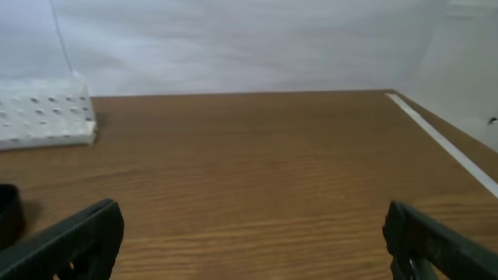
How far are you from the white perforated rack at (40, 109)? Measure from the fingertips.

42.3 centimetres.

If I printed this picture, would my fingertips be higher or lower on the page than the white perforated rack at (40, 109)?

Lower.

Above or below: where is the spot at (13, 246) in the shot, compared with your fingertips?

Below.

